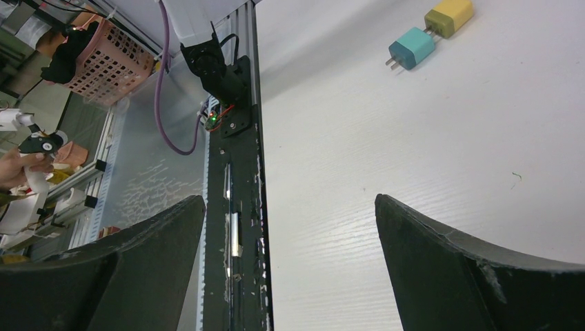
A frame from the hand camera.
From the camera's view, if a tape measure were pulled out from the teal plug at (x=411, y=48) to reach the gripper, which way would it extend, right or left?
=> left
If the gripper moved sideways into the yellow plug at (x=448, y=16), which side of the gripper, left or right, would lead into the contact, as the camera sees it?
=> right
